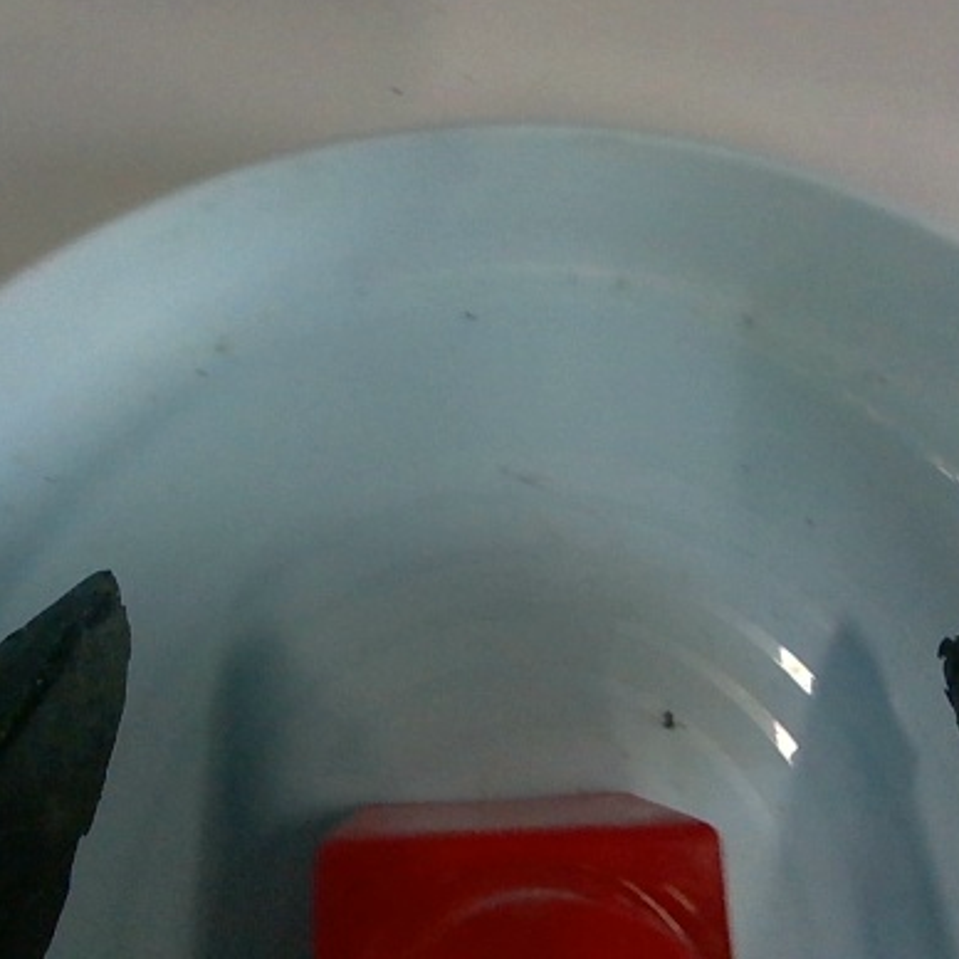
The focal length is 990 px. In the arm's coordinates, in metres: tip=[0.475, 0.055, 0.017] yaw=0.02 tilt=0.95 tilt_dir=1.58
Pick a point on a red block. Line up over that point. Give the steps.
Red block: pixel (525, 881)
Spot straight below the gripper: (530, 633)
Error right in the image ≈ -0.003 m
Error up in the image ≈ -0.026 m
Image right, in the arm's axes = (cos(yaw), sin(yaw)) = (cos(0.02), sin(0.02)) = (1.000, 0.020)
Image up, in the arm's axes = (-sin(yaw), cos(yaw)) = (-0.020, 1.000)
Move = error right * image right + error up * image up = -0.003 * (1.000, 0.020) + (-0.026) * (-0.020, 1.000) = (-0.002, -0.026) m
Target = tip + move = (0.475, 0.055) + (-0.002, -0.026) = (0.473, 0.029) m
Distance to move = sqrt((-0.002)^2 + (-0.026)^2) = 0.026 m
Lined up to begin with (within 0.02 m)? 0.026 >= 0.02, so no
